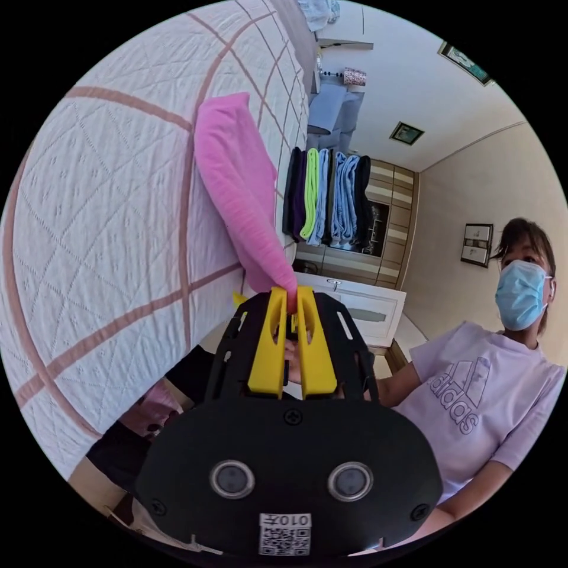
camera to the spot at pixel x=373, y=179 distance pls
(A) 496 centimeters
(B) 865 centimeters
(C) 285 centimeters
(C) 285 centimeters
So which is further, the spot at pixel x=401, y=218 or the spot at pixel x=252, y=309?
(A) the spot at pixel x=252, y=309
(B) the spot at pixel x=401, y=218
(B) the spot at pixel x=401, y=218
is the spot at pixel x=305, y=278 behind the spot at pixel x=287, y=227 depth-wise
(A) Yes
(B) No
(A) Yes
